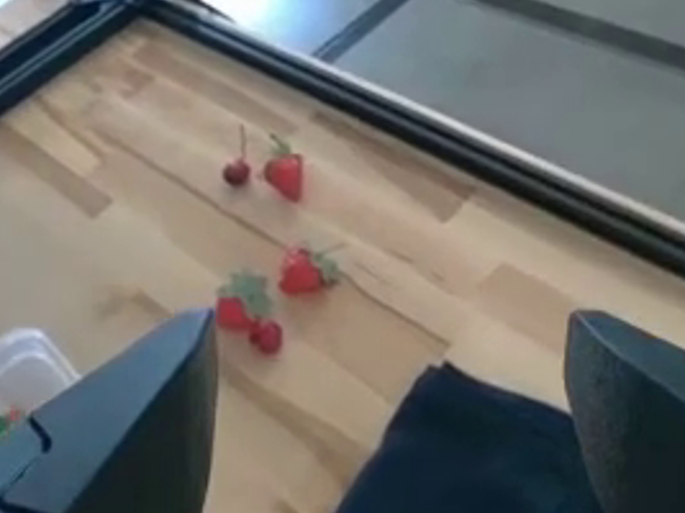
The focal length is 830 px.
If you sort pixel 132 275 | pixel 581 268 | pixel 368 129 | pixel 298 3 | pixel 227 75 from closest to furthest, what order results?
pixel 581 268 → pixel 132 275 → pixel 368 129 → pixel 227 75 → pixel 298 3

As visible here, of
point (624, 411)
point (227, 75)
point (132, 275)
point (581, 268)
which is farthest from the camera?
point (227, 75)

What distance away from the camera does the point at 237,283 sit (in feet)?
1.963

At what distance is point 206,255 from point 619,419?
0.571 meters

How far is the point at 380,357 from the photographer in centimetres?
56.0

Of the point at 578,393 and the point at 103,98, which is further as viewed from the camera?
the point at 103,98

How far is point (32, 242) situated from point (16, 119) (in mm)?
180

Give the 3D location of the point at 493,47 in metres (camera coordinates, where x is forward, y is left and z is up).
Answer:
(2.090, -0.382, 0.530)

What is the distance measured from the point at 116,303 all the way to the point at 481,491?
31.0 cm

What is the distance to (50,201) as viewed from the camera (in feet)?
2.381

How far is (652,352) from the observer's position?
93 mm

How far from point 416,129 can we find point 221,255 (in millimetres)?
185

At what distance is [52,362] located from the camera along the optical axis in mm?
536

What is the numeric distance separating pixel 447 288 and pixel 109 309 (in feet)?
0.836

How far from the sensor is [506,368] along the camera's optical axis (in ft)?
1.758

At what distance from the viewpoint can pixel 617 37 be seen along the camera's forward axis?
79.65 inches

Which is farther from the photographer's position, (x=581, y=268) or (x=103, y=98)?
(x=103, y=98)

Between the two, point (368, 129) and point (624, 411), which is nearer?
point (624, 411)

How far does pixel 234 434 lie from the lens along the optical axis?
1.794 ft

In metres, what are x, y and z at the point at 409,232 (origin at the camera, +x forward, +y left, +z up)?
(0.622, -0.049, 0.019)

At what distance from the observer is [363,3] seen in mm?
2312

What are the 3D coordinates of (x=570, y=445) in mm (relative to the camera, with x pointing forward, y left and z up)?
(482, -129, -106)

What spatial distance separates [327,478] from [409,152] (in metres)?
0.276
